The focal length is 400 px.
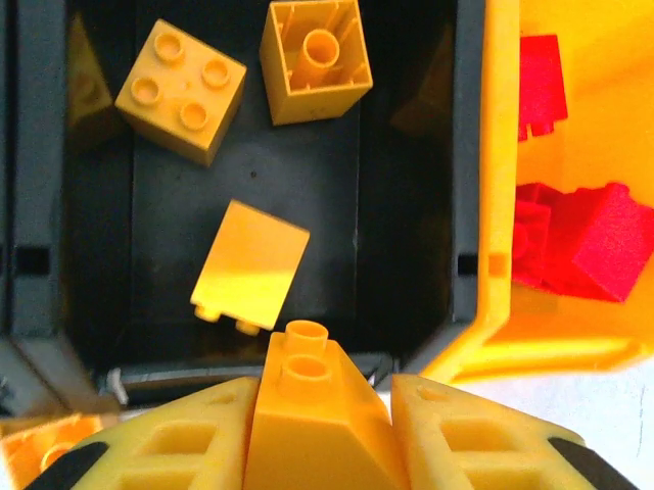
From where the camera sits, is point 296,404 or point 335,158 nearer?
point 296,404

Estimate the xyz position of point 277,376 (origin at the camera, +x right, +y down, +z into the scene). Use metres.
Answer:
(-0.009, 0.026, 0.080)

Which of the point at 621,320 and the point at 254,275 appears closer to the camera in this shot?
the point at 254,275

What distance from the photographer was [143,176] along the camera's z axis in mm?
163

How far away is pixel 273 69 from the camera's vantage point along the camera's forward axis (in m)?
0.151

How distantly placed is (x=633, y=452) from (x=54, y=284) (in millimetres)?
314

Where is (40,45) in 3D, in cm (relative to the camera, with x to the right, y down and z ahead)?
(-6.1, -4.4, 8.7)

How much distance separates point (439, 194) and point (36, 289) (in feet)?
0.356

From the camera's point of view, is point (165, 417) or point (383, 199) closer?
point (165, 417)

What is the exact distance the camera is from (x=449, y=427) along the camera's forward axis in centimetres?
6.8

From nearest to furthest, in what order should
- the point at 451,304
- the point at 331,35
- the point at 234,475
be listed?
the point at 234,475 < the point at 451,304 < the point at 331,35

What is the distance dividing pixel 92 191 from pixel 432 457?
10.6cm

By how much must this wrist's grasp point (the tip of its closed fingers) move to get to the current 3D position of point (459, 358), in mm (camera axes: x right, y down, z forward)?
(47, 4, 45)

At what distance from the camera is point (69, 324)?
0.094m

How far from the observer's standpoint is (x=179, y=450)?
0.071m

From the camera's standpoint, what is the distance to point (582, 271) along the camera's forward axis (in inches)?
6.13

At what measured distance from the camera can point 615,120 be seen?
192mm

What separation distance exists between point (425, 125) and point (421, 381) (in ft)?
0.273

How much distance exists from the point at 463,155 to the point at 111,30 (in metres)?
0.118

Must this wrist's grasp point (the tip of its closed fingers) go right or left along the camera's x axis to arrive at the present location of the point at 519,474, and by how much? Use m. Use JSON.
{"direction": "right", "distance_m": 0.028}

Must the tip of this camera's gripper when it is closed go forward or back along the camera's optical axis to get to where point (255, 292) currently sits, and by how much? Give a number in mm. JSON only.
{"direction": "forward", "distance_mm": 52}

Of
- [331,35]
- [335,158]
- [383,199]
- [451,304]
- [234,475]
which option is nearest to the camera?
[234,475]

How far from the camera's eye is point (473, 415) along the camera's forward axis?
7.0cm

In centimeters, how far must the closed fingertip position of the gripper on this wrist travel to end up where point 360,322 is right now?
9.0

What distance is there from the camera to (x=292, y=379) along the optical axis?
0.074 m

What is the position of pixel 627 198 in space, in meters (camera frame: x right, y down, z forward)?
(0.125, -0.019, 0.162)

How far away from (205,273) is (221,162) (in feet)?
0.180
